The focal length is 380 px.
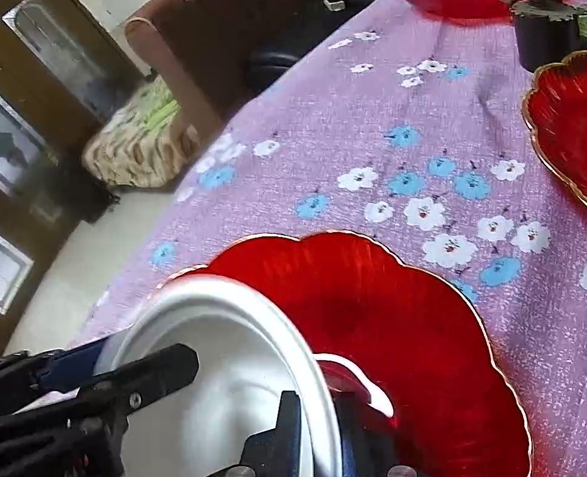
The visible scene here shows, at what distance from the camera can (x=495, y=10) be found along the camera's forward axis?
0.303 meters

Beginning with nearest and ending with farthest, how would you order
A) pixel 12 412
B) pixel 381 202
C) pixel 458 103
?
pixel 12 412 < pixel 381 202 < pixel 458 103

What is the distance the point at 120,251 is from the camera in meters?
2.019

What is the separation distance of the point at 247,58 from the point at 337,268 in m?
1.334

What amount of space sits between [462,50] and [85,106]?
309.5cm

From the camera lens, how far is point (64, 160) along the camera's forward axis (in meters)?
2.540

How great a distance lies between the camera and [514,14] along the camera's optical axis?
216 mm

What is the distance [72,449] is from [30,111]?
3.126 meters

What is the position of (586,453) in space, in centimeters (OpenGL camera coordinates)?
(11.3, -7.6, -9.2)

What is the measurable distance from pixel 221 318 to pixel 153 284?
148 mm

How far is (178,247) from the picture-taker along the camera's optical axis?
0.275 m

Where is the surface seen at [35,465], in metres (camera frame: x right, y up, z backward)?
(-0.064, -0.051, -0.062)

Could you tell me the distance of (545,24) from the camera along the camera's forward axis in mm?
197

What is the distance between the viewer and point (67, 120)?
249.9 centimetres

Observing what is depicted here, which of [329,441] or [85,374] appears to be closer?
[329,441]

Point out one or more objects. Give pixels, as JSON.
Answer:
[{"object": "red plate", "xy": [408, 347]}]

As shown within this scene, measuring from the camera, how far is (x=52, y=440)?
76mm

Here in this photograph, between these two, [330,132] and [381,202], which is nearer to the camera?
[381,202]
